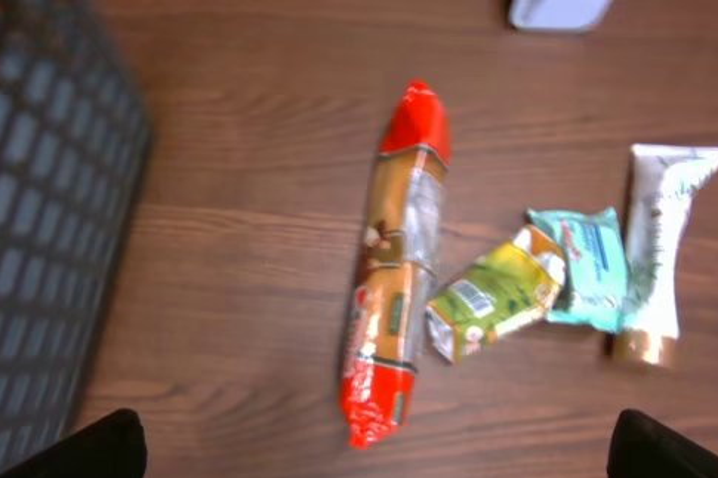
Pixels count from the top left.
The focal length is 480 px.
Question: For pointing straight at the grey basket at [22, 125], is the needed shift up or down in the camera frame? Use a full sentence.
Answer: To point right at the grey basket at [22, 125], the image-frame shift for the gripper is up.

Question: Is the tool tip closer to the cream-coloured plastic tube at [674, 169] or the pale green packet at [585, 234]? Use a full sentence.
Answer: Comparing distances from the fingertips to the cream-coloured plastic tube at [674, 169] and to the pale green packet at [585, 234], the shorter one belongs to the pale green packet.

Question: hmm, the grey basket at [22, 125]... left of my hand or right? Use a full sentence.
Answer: To line up with the grey basket at [22, 125], the gripper must shift left.

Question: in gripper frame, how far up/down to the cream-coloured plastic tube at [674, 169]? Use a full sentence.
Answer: In the gripper's own frame, the vertical correction needed to align with the cream-coloured plastic tube at [674, 169] is 3.4 centimeters down.

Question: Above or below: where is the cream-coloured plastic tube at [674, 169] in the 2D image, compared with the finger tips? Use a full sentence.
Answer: In the 2D image, the cream-coloured plastic tube at [674, 169] is above the finger tips.

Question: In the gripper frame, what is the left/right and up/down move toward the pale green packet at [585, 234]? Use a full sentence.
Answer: To line the gripper up with the pale green packet at [585, 234] in its own frame, it should move 18.8 centimeters right and 8.5 centimeters down.

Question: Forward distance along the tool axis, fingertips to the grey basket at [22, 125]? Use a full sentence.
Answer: In the pointing direction, the distance still to close between the jaws and the grey basket at [22, 125] is 19.4 centimeters.

